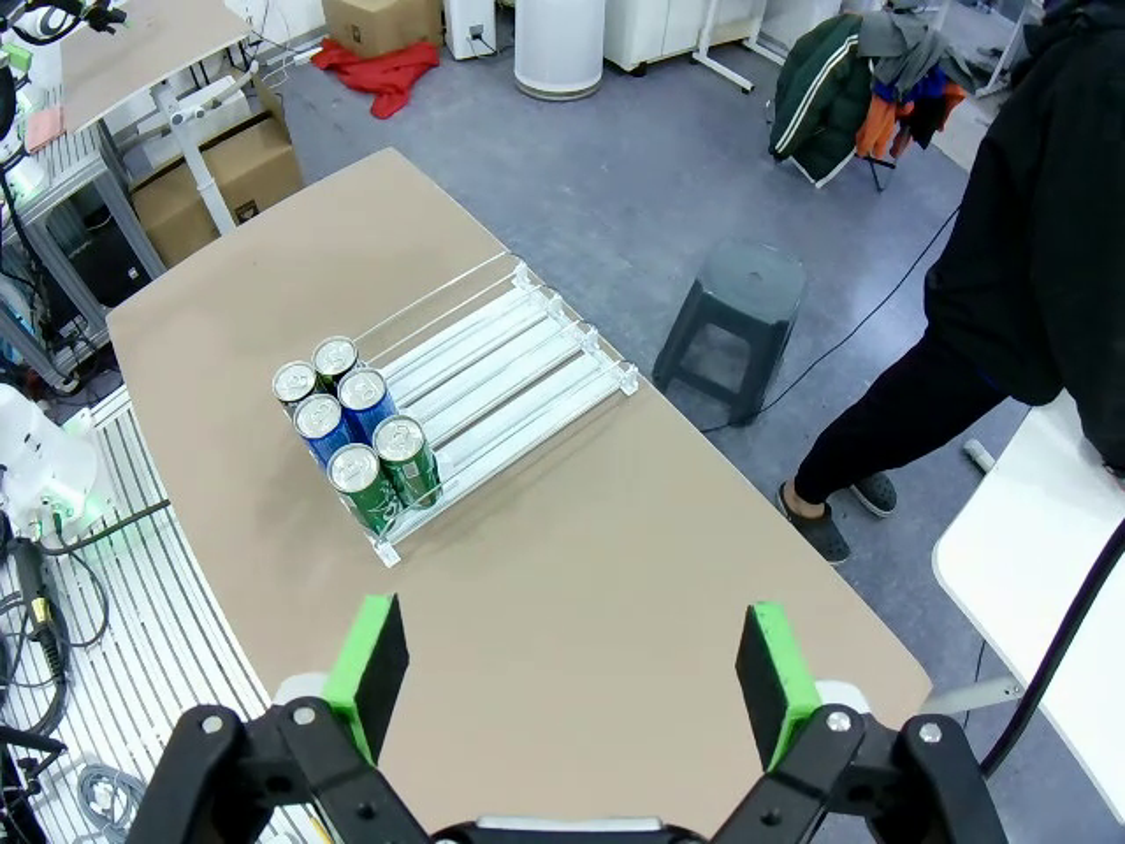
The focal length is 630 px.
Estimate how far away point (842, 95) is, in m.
1.85
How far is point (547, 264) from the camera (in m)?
2.06
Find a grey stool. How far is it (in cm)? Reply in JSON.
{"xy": [742, 299], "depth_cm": 147.5}
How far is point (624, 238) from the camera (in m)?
2.12
